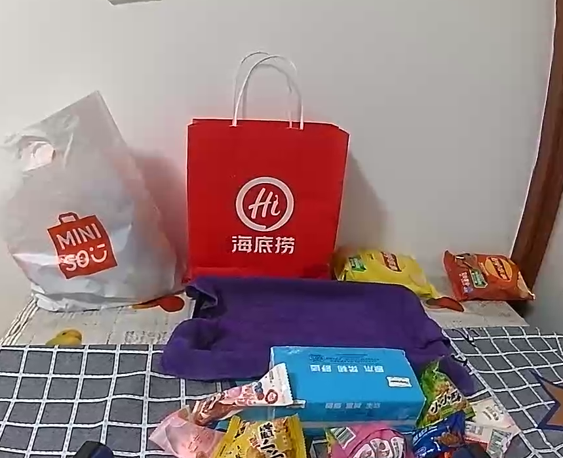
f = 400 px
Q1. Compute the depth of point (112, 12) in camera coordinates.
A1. It's about 54.5 cm away.

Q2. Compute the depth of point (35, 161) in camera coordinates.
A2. It's about 45.3 cm away.

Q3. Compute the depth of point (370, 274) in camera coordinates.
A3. It's about 66.4 cm away.

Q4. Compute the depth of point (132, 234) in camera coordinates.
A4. It's about 54.0 cm away.

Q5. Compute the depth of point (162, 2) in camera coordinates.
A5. It's about 55.5 cm away.

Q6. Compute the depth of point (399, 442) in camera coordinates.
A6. It's about 29.2 cm away.

